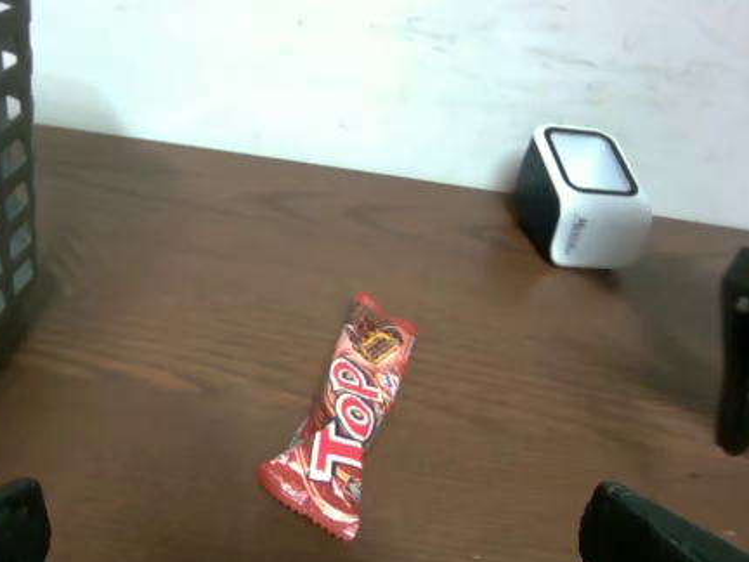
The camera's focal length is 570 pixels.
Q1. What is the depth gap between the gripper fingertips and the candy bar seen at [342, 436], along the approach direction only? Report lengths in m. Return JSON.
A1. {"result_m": 0.156}

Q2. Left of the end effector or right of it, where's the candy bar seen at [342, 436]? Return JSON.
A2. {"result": "right"}

